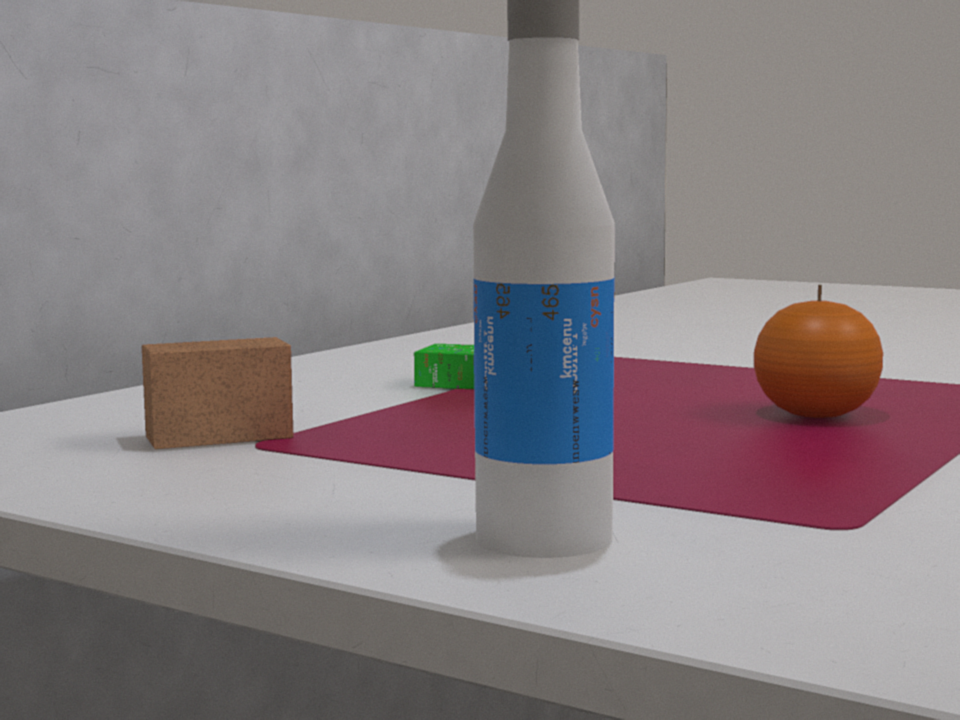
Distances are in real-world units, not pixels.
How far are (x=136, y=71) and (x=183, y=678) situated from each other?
505 mm

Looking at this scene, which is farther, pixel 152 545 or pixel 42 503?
pixel 42 503

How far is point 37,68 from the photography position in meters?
1.017

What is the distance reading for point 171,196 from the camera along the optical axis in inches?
44.67

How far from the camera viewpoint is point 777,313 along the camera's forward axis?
87.0 centimetres

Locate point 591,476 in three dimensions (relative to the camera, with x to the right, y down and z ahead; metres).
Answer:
(0.047, 0.049, 0.587)

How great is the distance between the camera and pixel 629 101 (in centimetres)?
176.7

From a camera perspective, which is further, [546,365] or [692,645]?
[546,365]

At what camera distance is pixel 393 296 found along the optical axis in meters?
1.391

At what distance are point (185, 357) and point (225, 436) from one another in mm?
52

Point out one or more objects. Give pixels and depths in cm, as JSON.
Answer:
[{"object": "bottle", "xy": [543, 309], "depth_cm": 56.9}]

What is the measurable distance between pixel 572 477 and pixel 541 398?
0.036m

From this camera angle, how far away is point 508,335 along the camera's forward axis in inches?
22.65

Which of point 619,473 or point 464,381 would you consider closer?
point 619,473

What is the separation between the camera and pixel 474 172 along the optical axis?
1.492 meters

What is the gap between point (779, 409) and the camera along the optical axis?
2.964ft

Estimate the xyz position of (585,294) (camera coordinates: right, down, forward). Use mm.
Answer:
(43, -27, 573)

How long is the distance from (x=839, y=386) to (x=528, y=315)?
0.333m
